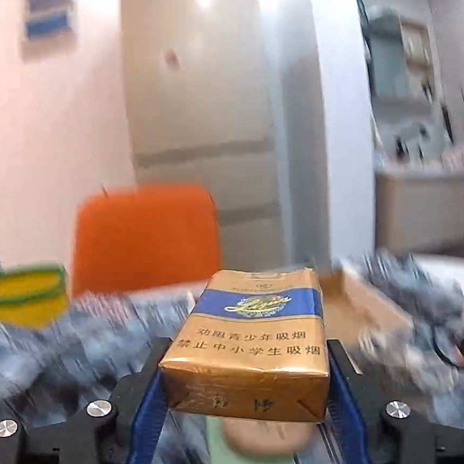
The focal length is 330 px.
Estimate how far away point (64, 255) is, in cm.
158.2
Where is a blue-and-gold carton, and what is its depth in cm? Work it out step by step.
Pixel: (247, 353)
Edges: (171, 345), (325, 345)
Size in pixels = 325 − 171 = 154 px
Actual size ≈ 5.1 cm
Distance = focal length × actual size ÷ size in pixels = 330 × 5.1 ÷ 154 = 10.9 cm
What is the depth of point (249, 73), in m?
1.063
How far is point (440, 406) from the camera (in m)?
0.262
